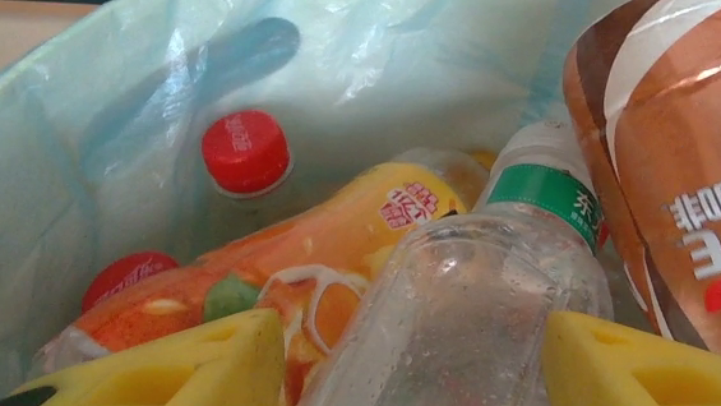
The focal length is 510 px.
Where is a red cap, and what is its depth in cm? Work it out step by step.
Location: (245, 151)
Endpoints: (230, 116), (263, 192)
Span in the image = sqrt((263 - 230)^2 + (192 - 116)^2) = 83 px
Physical span: about 3.1 cm
Distance = focal length * physical span / span in the image = 510 * 3.1 / 83 = 19.0 cm
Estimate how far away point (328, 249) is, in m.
0.15
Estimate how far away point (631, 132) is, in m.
0.13
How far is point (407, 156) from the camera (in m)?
0.22
